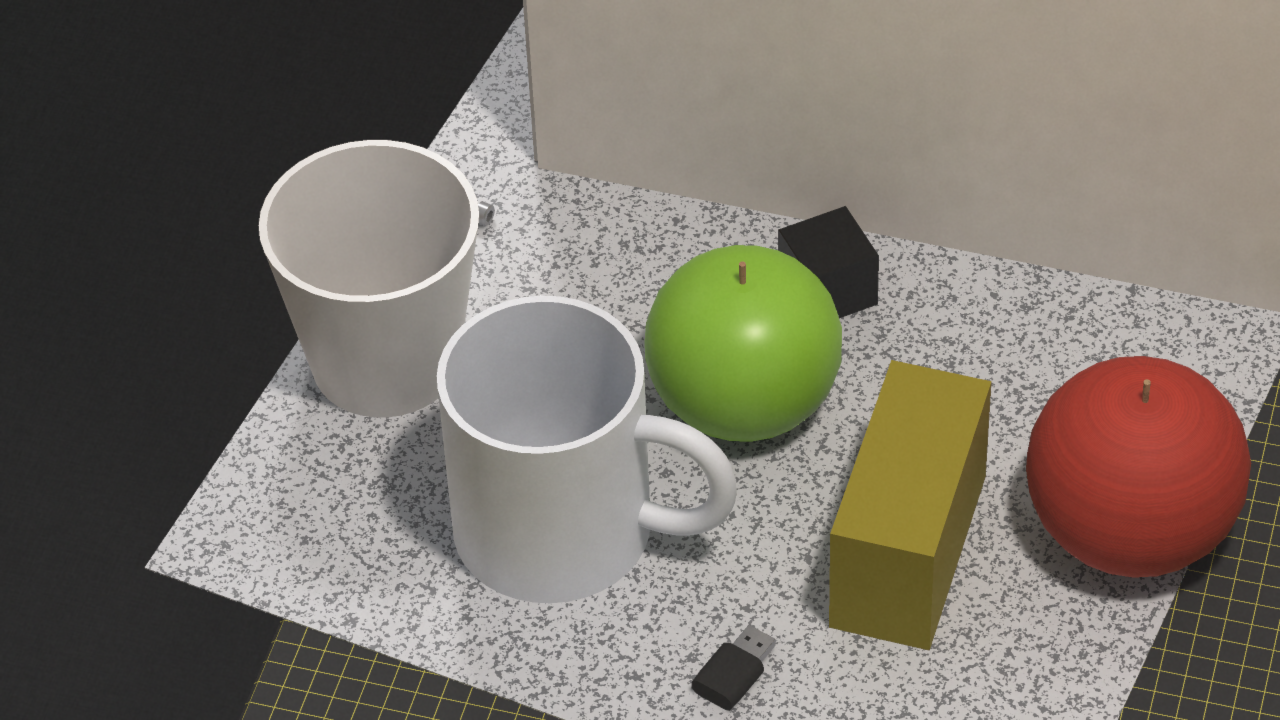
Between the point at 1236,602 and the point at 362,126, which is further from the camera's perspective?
the point at 362,126

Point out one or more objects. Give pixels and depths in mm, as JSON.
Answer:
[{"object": "plug", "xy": [733, 668], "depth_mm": 1417}, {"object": "cup", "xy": [369, 248], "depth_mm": 1526}]

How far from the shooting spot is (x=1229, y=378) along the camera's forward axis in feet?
4.962

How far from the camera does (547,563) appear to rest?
143.2 cm

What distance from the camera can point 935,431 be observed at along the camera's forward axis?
1.426 meters

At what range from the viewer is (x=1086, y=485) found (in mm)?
1403

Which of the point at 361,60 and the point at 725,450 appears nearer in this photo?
the point at 725,450

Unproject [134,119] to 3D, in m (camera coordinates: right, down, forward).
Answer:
(-0.348, -0.166, 2.679)

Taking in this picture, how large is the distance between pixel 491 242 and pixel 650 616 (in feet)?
0.658

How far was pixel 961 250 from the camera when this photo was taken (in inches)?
61.43

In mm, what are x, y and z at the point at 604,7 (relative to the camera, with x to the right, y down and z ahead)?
(-14, -137, 1515)

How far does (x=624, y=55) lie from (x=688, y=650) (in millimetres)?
248

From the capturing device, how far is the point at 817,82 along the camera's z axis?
151.2 centimetres

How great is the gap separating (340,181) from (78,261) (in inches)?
44.20

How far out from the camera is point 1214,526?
1411 mm

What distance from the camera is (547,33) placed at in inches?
60.44

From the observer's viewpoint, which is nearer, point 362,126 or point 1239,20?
point 1239,20

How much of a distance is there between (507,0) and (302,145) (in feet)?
0.639
